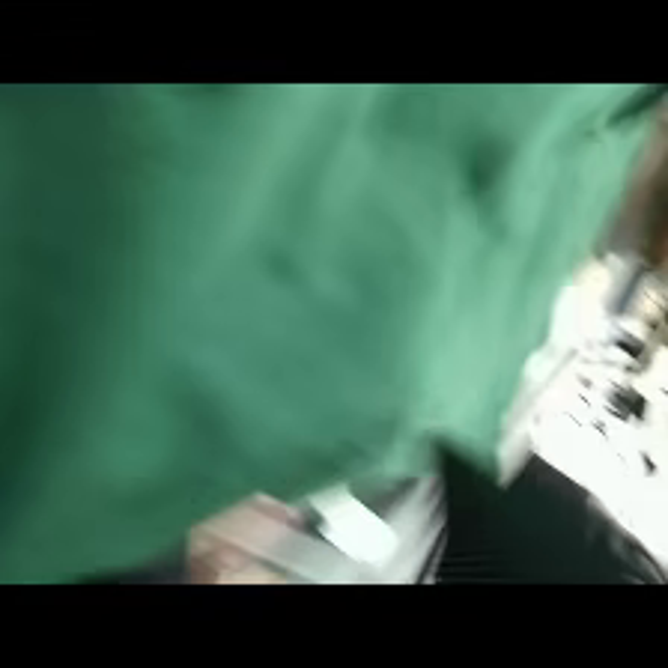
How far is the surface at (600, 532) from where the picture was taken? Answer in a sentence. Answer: From the lens, the surface at (600, 532) is about 54.9 cm away.
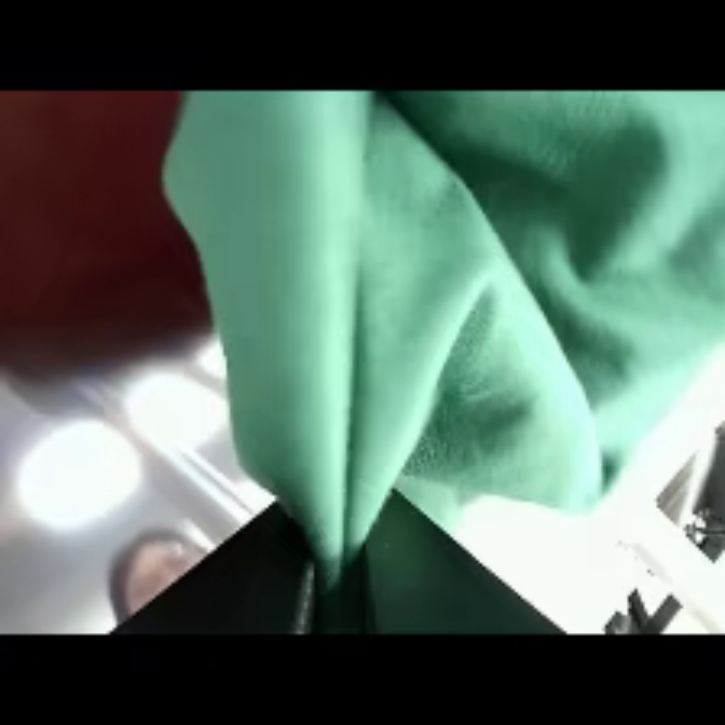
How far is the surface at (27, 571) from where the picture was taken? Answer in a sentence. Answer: From the lens, the surface at (27, 571) is about 20.8 cm away.
